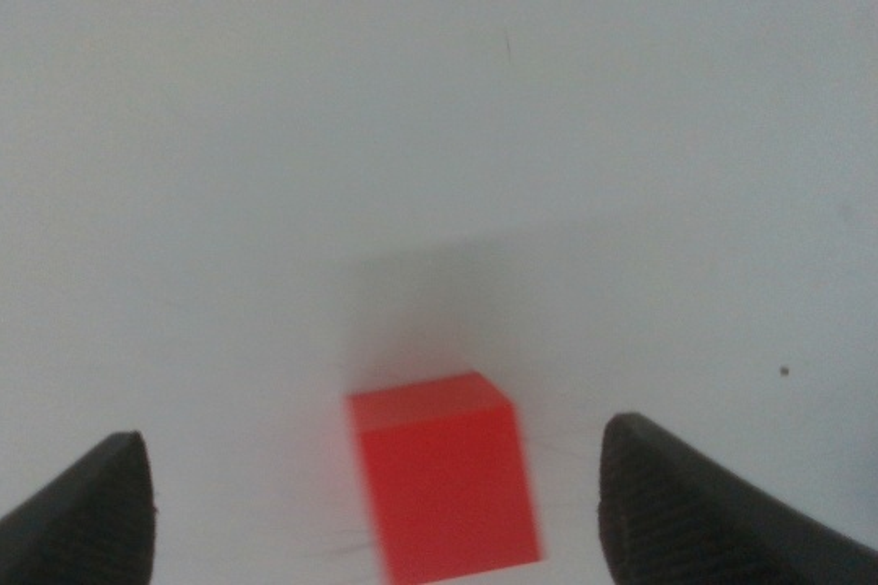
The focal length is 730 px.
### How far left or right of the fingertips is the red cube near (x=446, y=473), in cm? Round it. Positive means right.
+2

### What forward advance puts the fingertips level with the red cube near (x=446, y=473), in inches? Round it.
3

